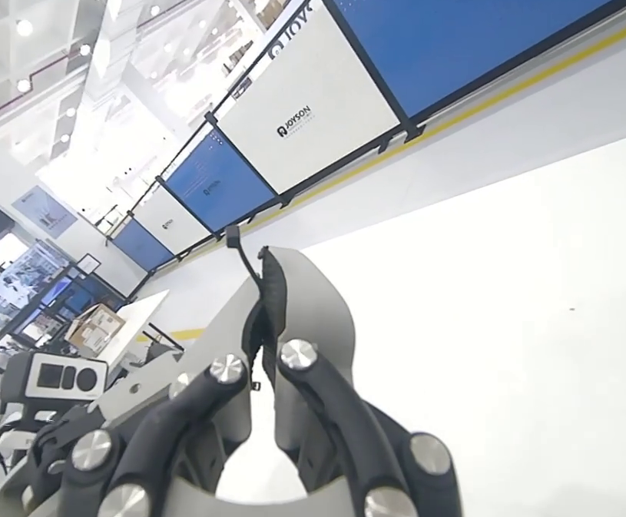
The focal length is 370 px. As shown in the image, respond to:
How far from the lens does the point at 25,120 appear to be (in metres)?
4.842

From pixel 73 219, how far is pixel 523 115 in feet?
16.998

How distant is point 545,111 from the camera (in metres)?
1.774

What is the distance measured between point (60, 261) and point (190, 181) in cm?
227.9

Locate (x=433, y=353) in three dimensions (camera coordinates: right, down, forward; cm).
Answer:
(11.8, 9.7, 35.8)

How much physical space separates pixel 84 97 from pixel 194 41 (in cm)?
199.4

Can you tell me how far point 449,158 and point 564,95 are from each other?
502mm

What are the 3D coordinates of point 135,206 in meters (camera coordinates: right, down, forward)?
(-2.284, -0.661, 4.276)

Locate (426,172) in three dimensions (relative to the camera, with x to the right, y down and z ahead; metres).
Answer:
(0.618, -0.461, 2.063)

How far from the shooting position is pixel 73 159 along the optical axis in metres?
5.179

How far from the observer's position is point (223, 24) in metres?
5.852

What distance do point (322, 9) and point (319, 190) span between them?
47.14 inches

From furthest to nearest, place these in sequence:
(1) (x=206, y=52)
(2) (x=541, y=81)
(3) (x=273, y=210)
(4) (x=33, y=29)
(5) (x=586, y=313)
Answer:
(1) (x=206, y=52)
(4) (x=33, y=29)
(3) (x=273, y=210)
(2) (x=541, y=81)
(5) (x=586, y=313)

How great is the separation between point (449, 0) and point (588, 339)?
7.625 ft

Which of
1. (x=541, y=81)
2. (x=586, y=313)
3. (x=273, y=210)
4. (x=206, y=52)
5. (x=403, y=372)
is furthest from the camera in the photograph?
(x=206, y=52)

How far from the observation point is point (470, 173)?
179.4 centimetres

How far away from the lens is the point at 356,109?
2.596 metres

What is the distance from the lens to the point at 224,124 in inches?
119.03

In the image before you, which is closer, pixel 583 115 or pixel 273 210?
pixel 583 115

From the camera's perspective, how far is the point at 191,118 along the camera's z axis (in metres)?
5.776

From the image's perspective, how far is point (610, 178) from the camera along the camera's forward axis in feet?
1.246

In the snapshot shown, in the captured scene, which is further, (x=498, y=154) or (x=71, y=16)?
(x=71, y=16)

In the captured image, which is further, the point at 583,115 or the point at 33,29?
the point at 33,29
